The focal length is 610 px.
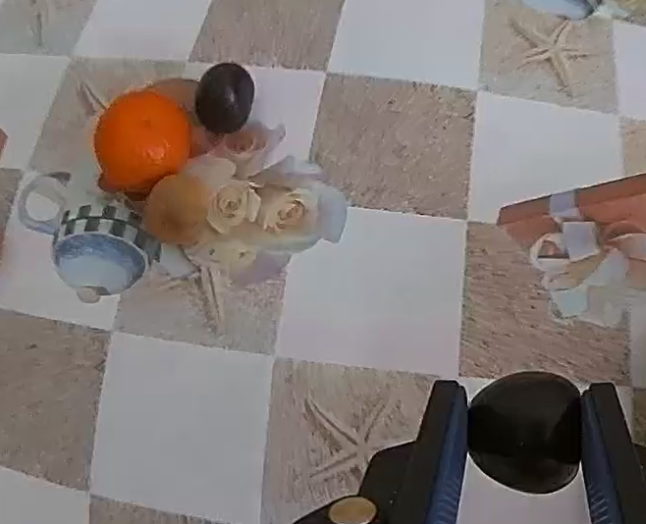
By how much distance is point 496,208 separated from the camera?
232 millimetres

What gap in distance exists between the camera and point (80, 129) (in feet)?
0.852

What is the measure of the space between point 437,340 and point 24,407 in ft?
0.551

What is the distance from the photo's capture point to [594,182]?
233mm

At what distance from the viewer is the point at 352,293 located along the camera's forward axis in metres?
0.225

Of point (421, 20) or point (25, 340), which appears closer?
point (25, 340)

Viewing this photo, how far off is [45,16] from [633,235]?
31.3 centimetres

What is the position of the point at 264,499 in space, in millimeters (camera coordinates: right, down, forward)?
(-25, 82, 201)

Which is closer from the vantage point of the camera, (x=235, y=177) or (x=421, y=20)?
(x=235, y=177)

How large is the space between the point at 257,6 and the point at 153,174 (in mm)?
105

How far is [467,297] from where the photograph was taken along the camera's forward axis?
0.725ft

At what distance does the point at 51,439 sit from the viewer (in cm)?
21.3

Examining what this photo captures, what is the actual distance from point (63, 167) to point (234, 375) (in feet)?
0.405

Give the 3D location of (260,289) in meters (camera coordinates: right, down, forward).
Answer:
(-0.024, 0.010, 0.228)

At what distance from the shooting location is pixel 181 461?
0.683 ft

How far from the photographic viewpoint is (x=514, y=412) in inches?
4.44

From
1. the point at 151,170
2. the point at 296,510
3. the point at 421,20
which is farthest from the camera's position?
the point at 421,20

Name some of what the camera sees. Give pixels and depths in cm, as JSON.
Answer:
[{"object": "dark plum", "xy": [523, 431], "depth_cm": 11.1}, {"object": "checkered tablecloth", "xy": [357, 99], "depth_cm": 25.3}]
